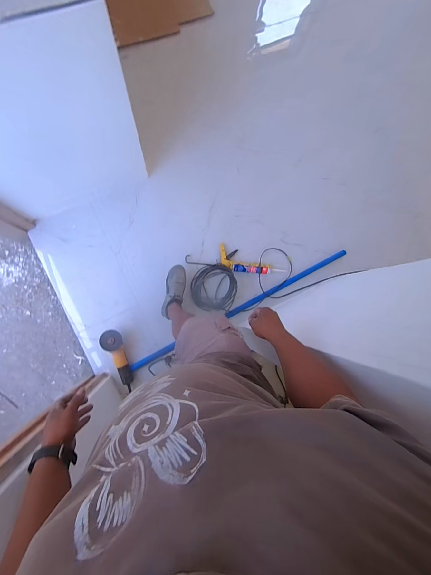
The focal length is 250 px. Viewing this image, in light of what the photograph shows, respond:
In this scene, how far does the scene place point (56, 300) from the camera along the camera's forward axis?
4.301 ft

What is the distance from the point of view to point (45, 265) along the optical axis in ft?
4.153

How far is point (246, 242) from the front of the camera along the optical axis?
141.0 centimetres

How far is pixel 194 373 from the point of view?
0.404 metres

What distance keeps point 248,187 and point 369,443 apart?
142.3cm

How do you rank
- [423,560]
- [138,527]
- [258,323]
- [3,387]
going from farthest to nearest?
[3,387] → [258,323] → [138,527] → [423,560]

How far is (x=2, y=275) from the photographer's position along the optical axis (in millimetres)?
1292

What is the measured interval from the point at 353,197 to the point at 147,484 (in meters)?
1.695

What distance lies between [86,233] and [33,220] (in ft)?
0.733

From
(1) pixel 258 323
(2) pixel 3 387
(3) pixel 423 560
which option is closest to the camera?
(3) pixel 423 560

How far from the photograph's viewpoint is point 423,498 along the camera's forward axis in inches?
6.95

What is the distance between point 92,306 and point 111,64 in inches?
39.73

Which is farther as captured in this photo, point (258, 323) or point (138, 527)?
point (258, 323)

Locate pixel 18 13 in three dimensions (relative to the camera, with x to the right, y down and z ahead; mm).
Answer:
(-411, -572, 524)

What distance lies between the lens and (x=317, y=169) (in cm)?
149.1

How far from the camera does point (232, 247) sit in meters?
1.383

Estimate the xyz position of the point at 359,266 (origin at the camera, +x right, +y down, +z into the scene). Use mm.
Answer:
(844, -126, 1475)

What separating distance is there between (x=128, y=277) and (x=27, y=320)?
0.563 meters

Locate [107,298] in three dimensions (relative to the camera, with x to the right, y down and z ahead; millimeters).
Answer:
(-567, 60, 1323)

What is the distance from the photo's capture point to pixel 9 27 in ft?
1.765

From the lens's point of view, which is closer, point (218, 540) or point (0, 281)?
point (218, 540)

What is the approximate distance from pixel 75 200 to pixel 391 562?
4.612 feet

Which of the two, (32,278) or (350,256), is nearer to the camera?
(32,278)
